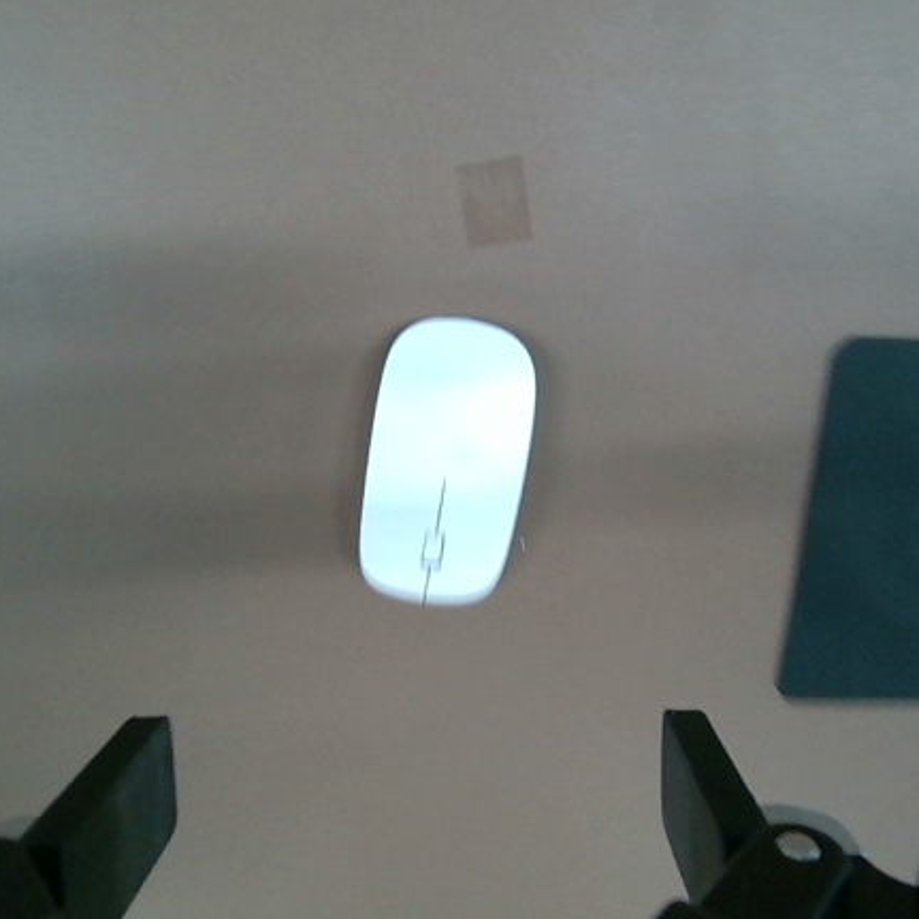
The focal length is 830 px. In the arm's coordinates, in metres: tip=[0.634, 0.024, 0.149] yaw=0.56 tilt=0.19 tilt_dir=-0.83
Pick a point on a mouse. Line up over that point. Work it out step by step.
Mouse: at (448, 459)
Spot straight below the gripper: (431, 465)
Offset right in the image ≈ 0.007 m
Offset up in the image ≈ 0.003 m
Image right, in the arm's axes = (cos(yaw), sin(yaw)) = (cos(0.56), sin(0.56)) = (0.847, 0.531)
Image up, in the arm's axes = (-sin(yaw), cos(yaw)) = (-0.531, 0.847)
Move = offset right * image right + offset up * image up = 0.007 * (0.847, 0.531) + 0.003 * (-0.531, 0.847) = (0.004, 0.006) m
New position = tip + move = (0.634, 0.024) + (0.004, 0.006) = (0.638, 0.030) m
Distance to move = sqrt(0.004^2 + 0.006^2) = 0.007 m
Lined up before the move (within 0.02 m)? 0.007 < 0.02, so yes
